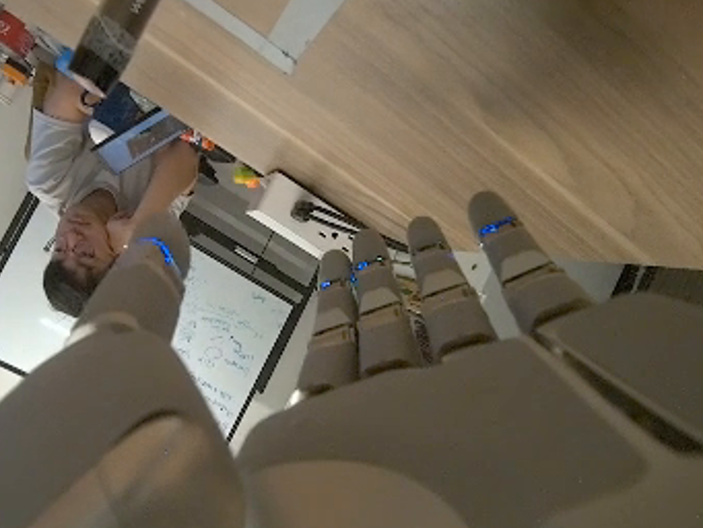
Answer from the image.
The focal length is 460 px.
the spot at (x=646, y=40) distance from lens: 0.148 meters.
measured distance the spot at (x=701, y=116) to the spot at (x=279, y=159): 0.321 meters.
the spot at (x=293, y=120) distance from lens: 0.324 meters.
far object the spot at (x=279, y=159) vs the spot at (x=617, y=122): The spot at (x=279, y=159).
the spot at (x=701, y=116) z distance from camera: 0.166 meters.
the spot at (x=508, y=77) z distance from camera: 0.186 meters.
